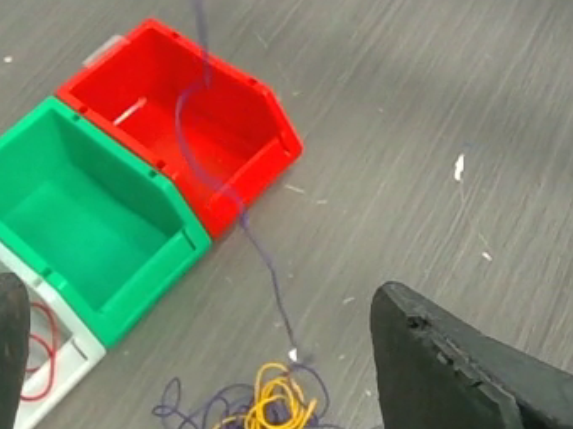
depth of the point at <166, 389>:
0.557 meters
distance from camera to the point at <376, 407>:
0.560 meters
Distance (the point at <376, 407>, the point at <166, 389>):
0.160 meters
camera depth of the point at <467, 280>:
0.619 meters
